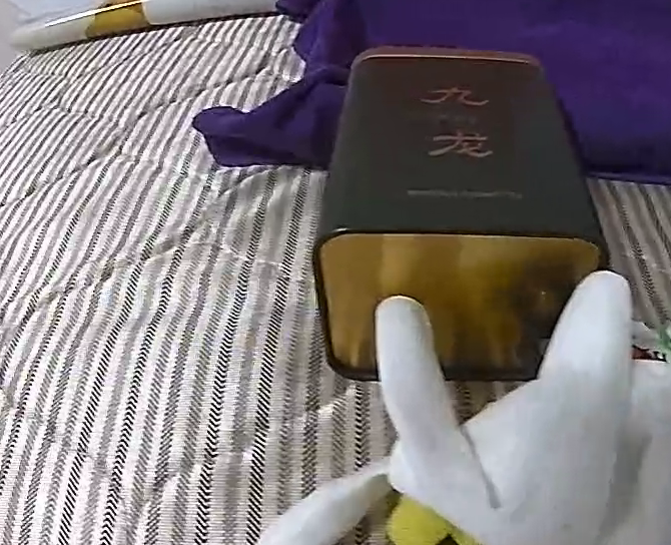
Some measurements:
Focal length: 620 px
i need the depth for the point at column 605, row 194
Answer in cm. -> 26.5
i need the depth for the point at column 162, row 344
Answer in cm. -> 22.0
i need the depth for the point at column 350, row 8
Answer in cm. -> 37.8
